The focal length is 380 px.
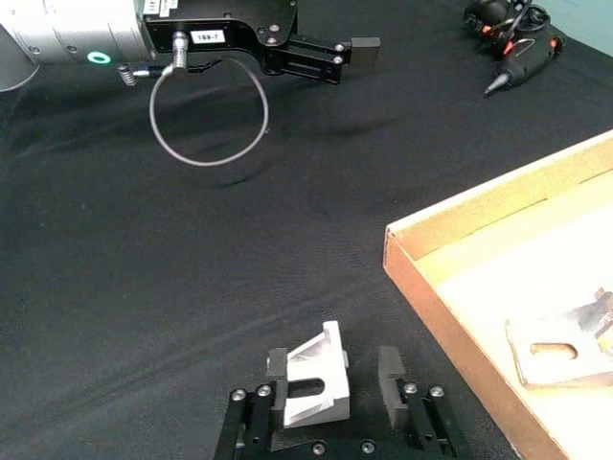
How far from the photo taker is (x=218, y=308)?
9.24 inches

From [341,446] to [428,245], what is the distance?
155 millimetres

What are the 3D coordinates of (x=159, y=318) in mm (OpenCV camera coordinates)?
(-91, 55, 233)

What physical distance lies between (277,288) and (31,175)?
0.262m

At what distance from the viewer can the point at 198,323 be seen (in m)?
0.229

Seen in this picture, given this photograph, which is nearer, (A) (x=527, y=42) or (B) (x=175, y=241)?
(B) (x=175, y=241)

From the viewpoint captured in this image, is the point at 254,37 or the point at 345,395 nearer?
the point at 345,395

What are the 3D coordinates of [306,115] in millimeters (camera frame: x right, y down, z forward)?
(0, -110, 359)

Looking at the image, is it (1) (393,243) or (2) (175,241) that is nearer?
(1) (393,243)

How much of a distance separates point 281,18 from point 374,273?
0.558 ft

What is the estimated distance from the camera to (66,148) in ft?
1.173

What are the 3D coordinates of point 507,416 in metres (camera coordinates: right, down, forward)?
(0.090, 0.083, 0.167)

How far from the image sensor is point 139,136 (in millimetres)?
360

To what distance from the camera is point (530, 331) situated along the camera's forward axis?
20.2 cm

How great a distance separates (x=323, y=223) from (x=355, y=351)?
9.6 centimetres

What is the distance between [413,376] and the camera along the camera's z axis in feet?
0.650

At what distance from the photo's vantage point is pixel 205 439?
0.187 metres

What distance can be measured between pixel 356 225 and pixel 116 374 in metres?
0.176

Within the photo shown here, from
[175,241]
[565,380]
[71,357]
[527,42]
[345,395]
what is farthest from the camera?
[527,42]

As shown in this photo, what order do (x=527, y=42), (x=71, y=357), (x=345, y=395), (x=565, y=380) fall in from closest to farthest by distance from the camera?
(x=345, y=395) → (x=565, y=380) → (x=71, y=357) → (x=527, y=42)

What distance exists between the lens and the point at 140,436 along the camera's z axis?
190 millimetres

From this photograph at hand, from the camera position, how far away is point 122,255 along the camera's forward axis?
0.880 feet

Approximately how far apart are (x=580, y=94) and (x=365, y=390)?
0.341 metres
